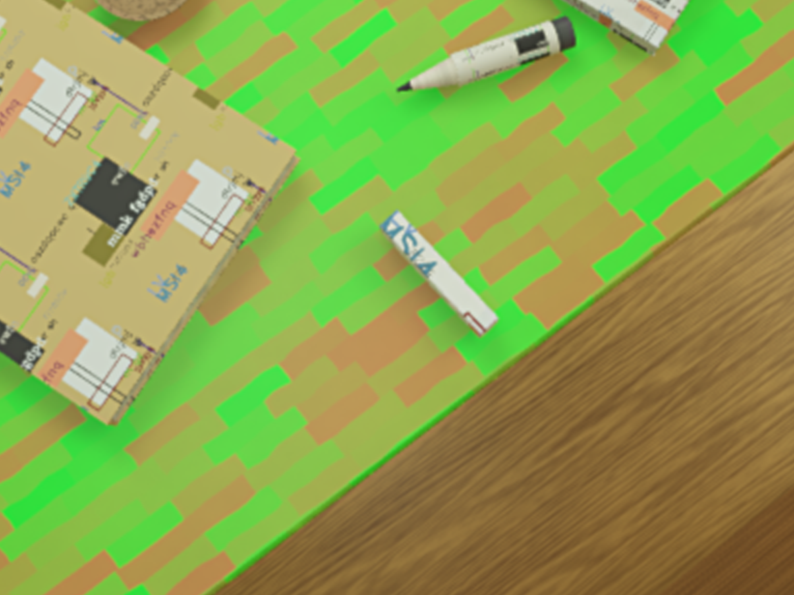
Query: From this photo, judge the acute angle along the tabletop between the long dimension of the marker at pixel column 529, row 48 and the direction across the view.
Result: 19 deg
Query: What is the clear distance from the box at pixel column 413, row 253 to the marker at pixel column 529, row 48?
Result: 2.5 inches
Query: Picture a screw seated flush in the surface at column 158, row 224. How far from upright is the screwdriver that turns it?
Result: 0 deg
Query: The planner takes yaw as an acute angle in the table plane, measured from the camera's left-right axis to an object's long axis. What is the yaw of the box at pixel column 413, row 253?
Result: 48 deg
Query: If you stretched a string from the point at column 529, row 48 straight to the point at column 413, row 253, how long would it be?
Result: 4.8 inches
